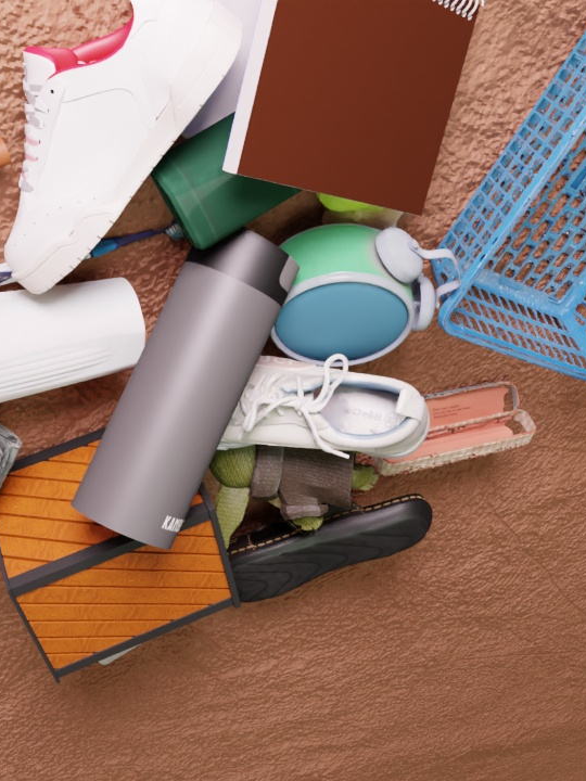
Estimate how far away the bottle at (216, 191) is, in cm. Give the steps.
Edges: (196, 248), (294, 188)
Real span parallel to the image plane ≈ 8.2 cm
Span in pixels = √((294 − 196)² + (248 − 188)²) = 115 px
Focal length ≈ 1000 px
Distance from the camera = focal length × real span ÷ span in pixels = 1000 × 8.2 ÷ 115 = 71.3 cm
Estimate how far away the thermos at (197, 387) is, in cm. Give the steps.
Edges: (254, 231), (114, 532)
Real span parallel to the image plane ≈ 25.1 cm
Span in pixels = √((254 − 114)² + (532 − 231)²) = 332 px
Distance from the camera = focal length × real span ÷ span in pixels = 1000 × 25.1 ÷ 332 = 75.6 cm
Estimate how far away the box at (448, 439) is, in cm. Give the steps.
Edges: (359, 458), (531, 418)
Real span parallel to the image plane ≈ 18.1 cm
Span in pixels = √((531 − 359)² + (458 − 418)²) = 177 px
Distance from the camera = focal length × real span ÷ span in pixels = 1000 × 18.1 ÷ 177 = 102.3 cm
